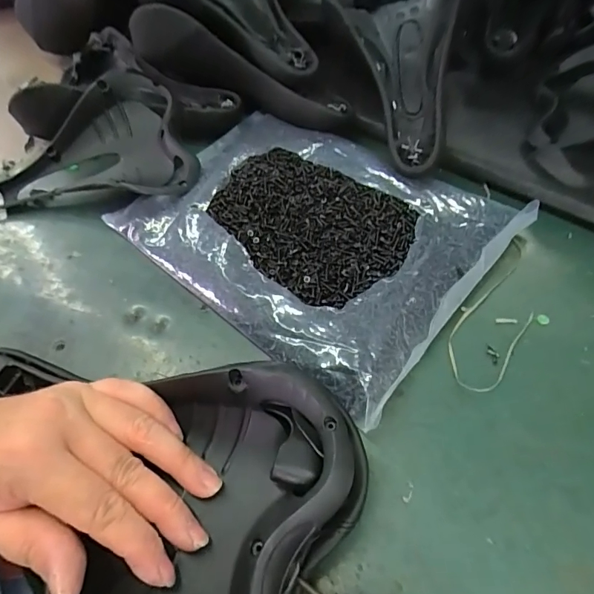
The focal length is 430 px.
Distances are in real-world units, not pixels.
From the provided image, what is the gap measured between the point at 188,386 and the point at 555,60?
475 millimetres

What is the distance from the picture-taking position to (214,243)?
1.161ft

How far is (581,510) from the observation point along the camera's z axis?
237mm

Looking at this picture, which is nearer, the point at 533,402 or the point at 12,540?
the point at 12,540

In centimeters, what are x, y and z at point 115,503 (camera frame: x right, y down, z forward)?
(-7.9, 9.0, 18.7)

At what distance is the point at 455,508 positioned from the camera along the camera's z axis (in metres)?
0.24

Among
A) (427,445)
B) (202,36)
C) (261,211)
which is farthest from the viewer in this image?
(202,36)

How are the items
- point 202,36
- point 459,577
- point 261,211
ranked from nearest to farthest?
point 459,577 → point 261,211 → point 202,36

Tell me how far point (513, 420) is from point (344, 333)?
0.390ft

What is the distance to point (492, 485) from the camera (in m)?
0.25

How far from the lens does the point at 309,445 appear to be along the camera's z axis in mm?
217

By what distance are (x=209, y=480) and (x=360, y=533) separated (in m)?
0.09

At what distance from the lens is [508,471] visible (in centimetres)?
25.2

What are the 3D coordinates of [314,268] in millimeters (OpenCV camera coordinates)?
(14, -23, 339)

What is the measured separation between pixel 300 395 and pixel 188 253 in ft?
0.62

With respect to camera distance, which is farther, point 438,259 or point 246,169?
point 246,169

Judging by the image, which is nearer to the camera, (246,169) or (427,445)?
(427,445)

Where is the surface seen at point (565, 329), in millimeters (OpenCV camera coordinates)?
(188, 23, 300)

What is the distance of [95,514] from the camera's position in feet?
0.59

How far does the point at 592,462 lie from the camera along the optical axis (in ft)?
0.82

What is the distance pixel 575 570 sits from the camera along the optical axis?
223 mm

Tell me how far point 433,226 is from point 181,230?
21.0 centimetres

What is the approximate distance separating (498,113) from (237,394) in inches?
15.06
